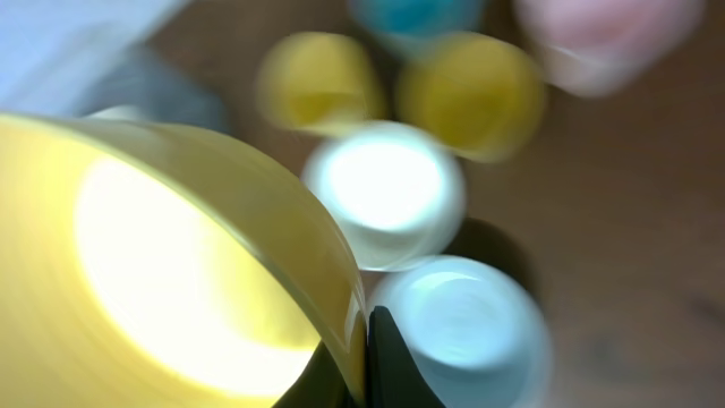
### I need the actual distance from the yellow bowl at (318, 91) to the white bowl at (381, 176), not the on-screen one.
Around 94 mm.

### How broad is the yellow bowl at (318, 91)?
It's about 86 mm across.

